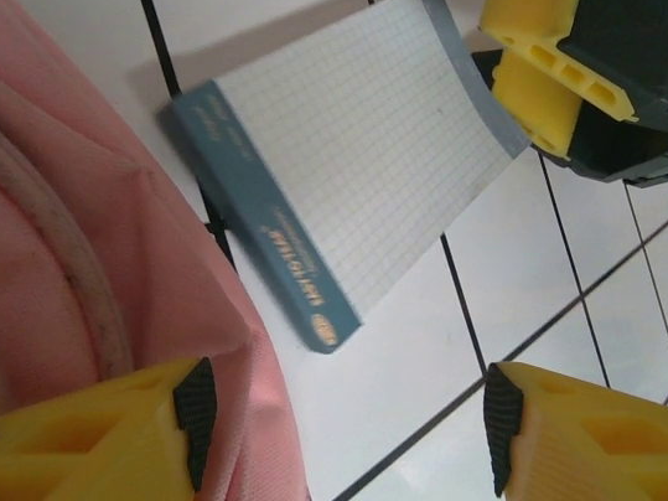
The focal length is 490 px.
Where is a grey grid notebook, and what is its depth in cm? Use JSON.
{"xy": [372, 119], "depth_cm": 18.9}
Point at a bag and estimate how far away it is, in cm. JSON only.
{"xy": [88, 277], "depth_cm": 12.1}
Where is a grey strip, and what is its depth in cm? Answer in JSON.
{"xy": [496, 117], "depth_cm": 23.4}
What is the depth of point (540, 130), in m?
0.233
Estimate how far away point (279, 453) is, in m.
0.143
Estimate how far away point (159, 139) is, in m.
0.146
